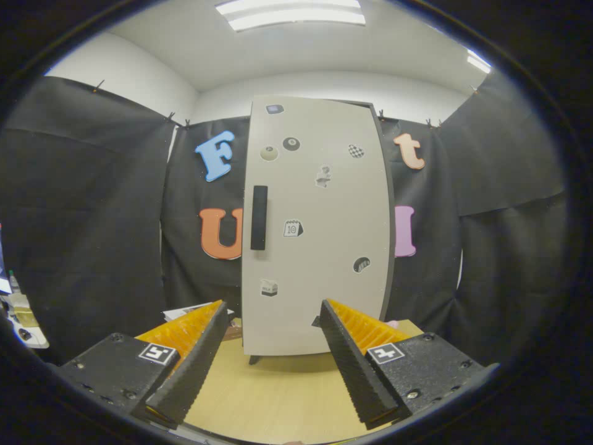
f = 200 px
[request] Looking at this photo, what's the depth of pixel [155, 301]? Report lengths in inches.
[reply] 34.8in
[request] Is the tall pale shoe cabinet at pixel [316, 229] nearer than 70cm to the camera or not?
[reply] yes
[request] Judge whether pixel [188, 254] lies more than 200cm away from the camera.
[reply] no
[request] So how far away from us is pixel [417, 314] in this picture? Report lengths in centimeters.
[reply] 90.4cm
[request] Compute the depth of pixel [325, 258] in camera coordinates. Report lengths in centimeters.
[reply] 33.1cm
